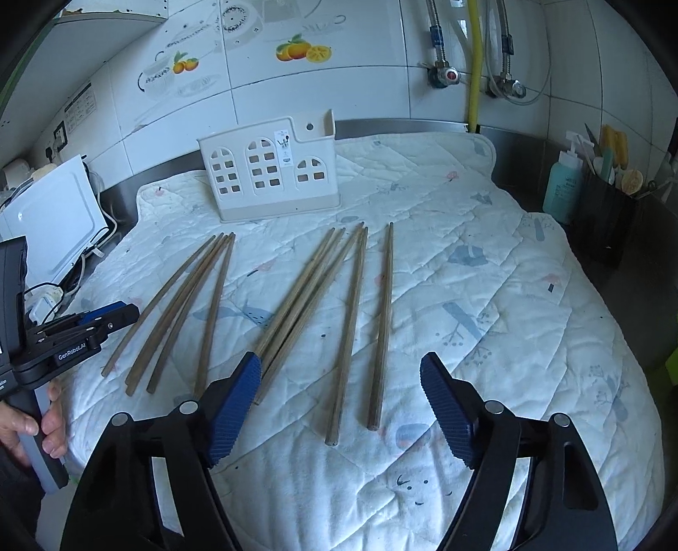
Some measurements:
direct distance the surface at <295, 346>–the surface at <523, 304> (metres) ... 0.198
lens-to-surface at <547, 396> distance (metres) ... 0.124
the surface at <247, 444> → the surface at <370, 90> length (metres) ... 0.523
the surface at <523, 304> distance from viewpoint (metres) ... 0.189
the surface at <247, 444> z distance from camera (metres) ... 0.133
shallower of the surface at <295, 346> and the surface at <525, 174> ... surface at <295, 346>
